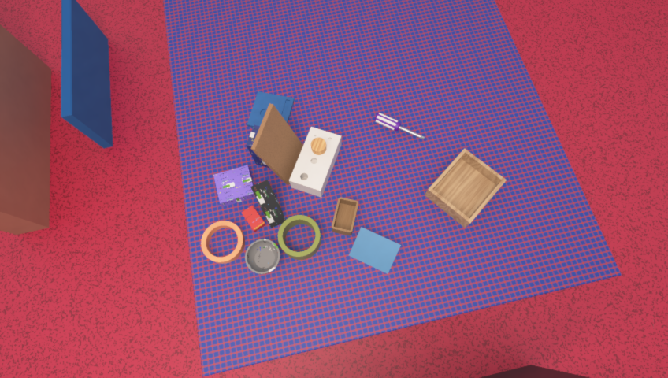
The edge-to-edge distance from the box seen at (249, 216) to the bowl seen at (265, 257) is 3.1 cm.
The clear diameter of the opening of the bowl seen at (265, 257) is 7.2 cm.
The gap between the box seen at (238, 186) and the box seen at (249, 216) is 2.3 cm.
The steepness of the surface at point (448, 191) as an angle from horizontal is 0°.
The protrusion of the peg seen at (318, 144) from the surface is 2.2 cm.
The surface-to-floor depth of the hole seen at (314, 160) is 0.9 cm.
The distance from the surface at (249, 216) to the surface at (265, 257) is 10.8 cm.
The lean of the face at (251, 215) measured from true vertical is 89°.
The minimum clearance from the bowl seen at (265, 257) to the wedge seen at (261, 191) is 4.2 cm.
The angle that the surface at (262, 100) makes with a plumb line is 90°.
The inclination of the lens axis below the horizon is 71°.
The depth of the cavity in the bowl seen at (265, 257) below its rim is 2.8 cm.
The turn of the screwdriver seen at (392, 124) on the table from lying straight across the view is 28°.
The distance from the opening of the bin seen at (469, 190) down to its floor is 3.7 cm.
